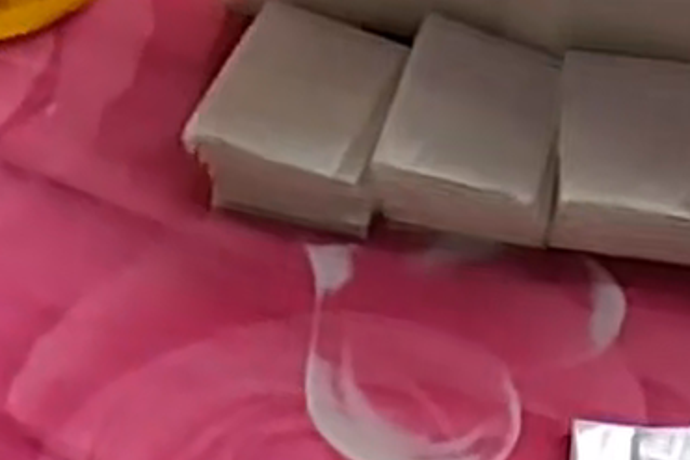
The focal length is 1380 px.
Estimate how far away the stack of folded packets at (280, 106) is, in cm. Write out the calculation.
Edge pixels: (313, 13), (268, 217)
Real size ≈ 8.3 cm
Size in the image = √((313 - 268)² + (217 - 13)²) = 209 px
Depth = focal length · real size / size in the image = 1380 · 8.3 / 209 = 54.8 cm
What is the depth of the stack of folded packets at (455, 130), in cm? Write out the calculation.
Edge pixels: (496, 36), (449, 232)
Real size ≈ 8.0 cm
Size in the image = √((496 - 449)² + (232 - 36)²) = 202 px
Depth = focal length · real size / size in the image = 1380 · 8.0 / 202 = 54.7 cm
